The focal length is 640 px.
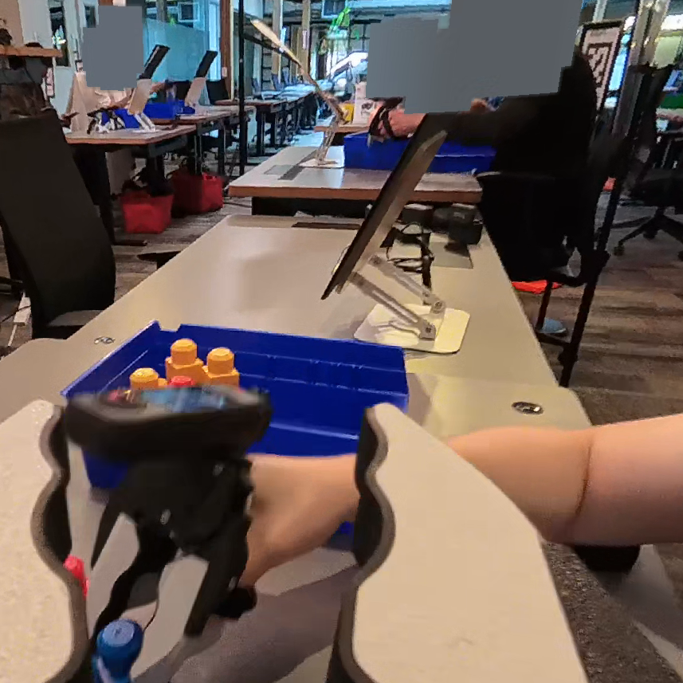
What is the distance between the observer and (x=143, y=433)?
277mm

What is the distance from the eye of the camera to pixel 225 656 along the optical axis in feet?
1.315

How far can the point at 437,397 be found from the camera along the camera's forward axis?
83.3 centimetres

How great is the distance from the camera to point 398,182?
0.921 meters

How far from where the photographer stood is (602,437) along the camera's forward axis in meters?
0.530

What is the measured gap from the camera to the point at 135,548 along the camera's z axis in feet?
1.128

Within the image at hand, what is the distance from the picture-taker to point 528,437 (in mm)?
520

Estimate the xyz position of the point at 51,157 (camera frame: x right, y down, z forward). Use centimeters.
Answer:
(-73.5, -45.1, 158.6)

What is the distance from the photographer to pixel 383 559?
8.7cm

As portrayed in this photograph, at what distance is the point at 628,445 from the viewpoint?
509mm
